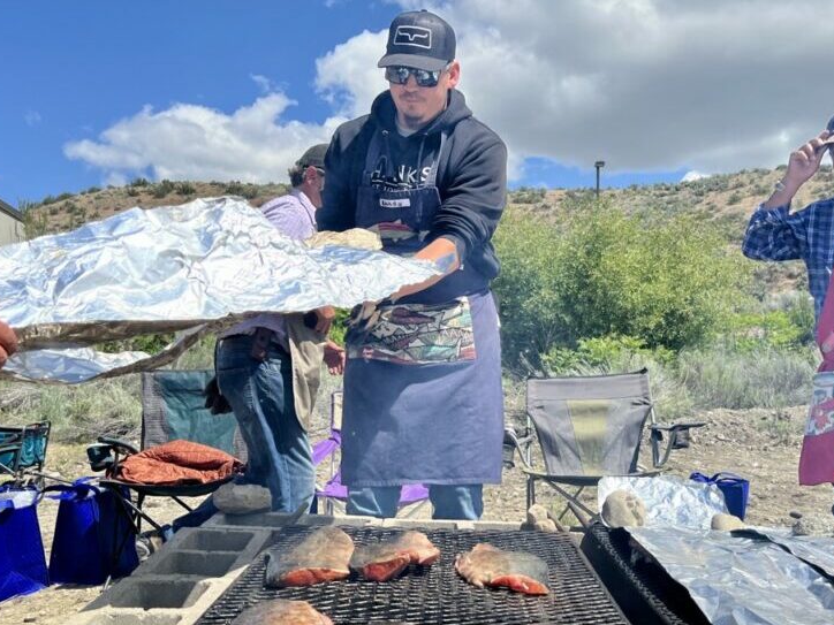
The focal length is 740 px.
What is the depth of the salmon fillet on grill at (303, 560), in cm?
227.3
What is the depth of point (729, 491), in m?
4.328
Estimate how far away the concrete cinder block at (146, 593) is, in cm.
231.1
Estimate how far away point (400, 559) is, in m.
2.328
